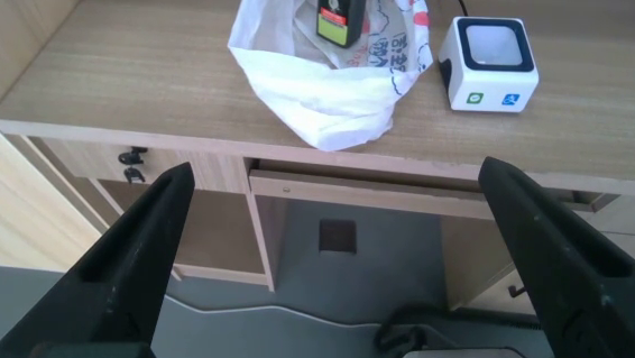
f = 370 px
> In the actual world, the spot at (x=397, y=263) is how far from the bag at (x=328, y=71), in mm?
It comes to 845 mm.
> In the actual world, the spot at (x=351, y=286) is how far from the spot at (x=343, y=52), in mm?
It comes to 734 mm.
> In the actual world, the spot at (x=38, y=111) is how far from the spot at (x=163, y=200), in mm?
It comes to 478 mm.
> In the actual world, the spot at (x=571, y=167) is how far from the spot at (x=150, y=71), in mm?
It comes to 558 mm.
> How far is the spot at (x=397, y=263) from where the picture was taken, in mm?
1127 mm, roughly.
> At what distance from the camera does the bag at (x=328, y=71) appear, in mm?
I'd estimate 405 mm.
